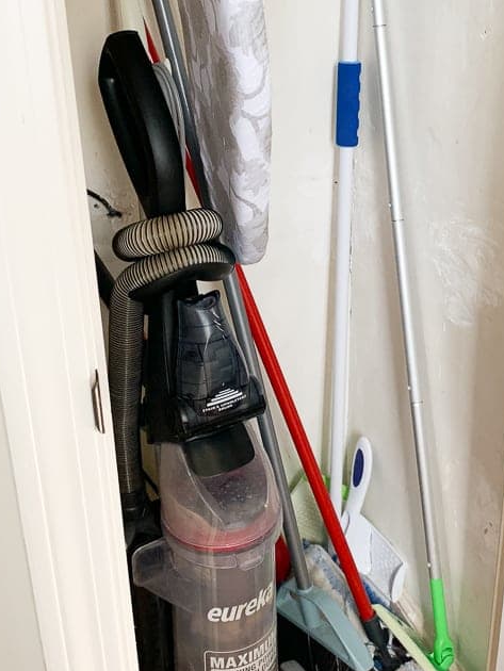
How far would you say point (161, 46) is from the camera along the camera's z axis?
4.10 ft

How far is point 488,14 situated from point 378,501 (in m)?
0.91

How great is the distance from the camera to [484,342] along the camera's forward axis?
3.94ft

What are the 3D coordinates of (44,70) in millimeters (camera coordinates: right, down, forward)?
(-143, -184, 592)

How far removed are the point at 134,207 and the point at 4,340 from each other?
0.69 metres

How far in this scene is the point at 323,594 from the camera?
1.48 metres

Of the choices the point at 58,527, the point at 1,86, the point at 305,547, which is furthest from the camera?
the point at 305,547

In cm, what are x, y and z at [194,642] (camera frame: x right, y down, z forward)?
(-8, 44, 127)

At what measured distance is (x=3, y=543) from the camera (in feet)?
2.52

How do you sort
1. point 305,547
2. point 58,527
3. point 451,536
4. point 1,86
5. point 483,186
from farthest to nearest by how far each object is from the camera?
point 305,547, point 451,536, point 483,186, point 58,527, point 1,86

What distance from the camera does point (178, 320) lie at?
105cm

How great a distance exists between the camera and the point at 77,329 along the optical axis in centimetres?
69

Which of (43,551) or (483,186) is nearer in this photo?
(43,551)

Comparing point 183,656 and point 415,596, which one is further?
point 415,596

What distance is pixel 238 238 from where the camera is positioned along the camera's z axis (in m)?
1.14

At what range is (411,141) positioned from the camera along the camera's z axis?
4.19ft

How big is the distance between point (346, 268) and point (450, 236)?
0.28 m

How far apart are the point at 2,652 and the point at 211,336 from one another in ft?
1.32

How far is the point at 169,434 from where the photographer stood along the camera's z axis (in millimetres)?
1090

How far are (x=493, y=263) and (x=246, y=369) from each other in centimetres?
37

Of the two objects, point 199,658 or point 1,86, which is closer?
point 1,86

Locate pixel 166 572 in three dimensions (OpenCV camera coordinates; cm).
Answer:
(-12, 33, 123)

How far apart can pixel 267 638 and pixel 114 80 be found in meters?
0.81
